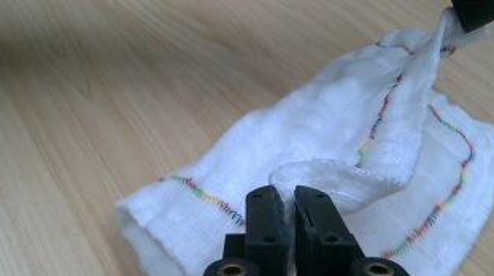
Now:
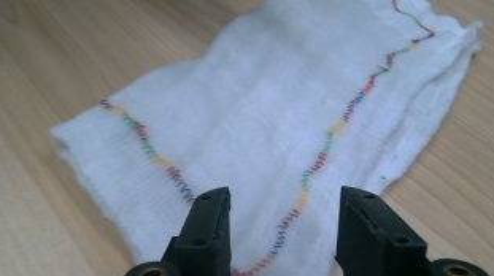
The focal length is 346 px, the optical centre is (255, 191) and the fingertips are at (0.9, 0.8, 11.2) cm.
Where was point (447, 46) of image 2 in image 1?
[484, 151]
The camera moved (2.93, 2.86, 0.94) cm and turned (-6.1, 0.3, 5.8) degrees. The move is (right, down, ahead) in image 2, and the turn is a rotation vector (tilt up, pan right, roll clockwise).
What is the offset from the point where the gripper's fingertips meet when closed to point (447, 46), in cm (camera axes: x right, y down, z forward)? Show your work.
In image 1: (484, 151)
Lens distortion: small
With the camera's turn undone = (484, 151) rotated by (6.1, -0.3, -5.8) degrees = (479, 90)
Disparity in y = 90 - 46 = 44 px
Pixels from centre = 90 - 191 = -101 px
Depth = (focal length * move down - pixels from centre * move ahead) / disparity = (346 * 2.86 - (-101) * 0.94) / 44 = (989.56 - (-94.94)) / 44 = 1084.5 / 44 = 24.6 cm
Right of the camera ≈ 13.8 cm
Down from the camera ≈ -10.4 cm
From the fingertips = (right, down, depth) - fingertips = (13.8, -10.4, 24.6) - (0.9, 0.8, 11.2) = (12.9, -11.2, 13.4) cm
Between the fingers? no
